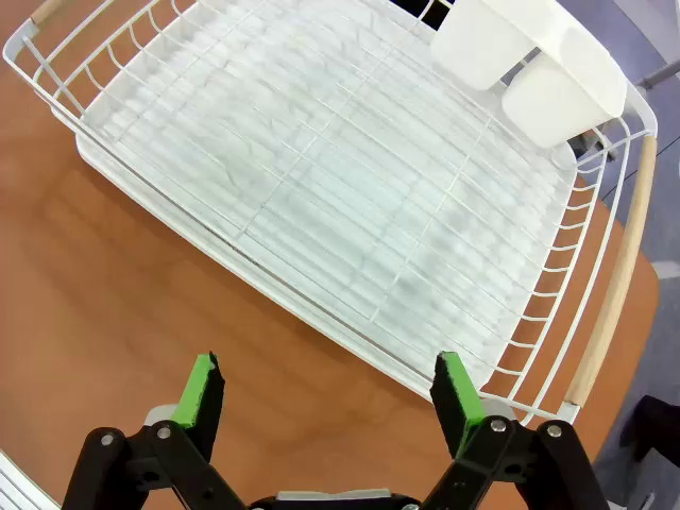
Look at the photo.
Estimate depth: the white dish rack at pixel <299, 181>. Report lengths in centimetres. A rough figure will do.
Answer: Roughly 31 cm.
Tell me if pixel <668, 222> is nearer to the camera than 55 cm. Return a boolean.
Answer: False
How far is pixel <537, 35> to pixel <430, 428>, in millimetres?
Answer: Just about 325 mm.
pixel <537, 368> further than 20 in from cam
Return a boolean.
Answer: False
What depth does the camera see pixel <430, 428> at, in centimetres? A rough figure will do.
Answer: About 30 cm.
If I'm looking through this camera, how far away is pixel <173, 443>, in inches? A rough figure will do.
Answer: Somewhere near 3 in.
